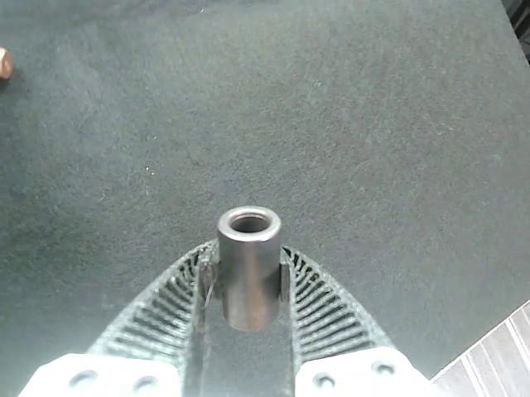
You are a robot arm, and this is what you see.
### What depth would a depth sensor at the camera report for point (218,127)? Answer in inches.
9.5 inches

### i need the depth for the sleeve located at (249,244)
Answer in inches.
4.3 inches

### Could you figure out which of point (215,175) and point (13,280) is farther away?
Point (215,175)

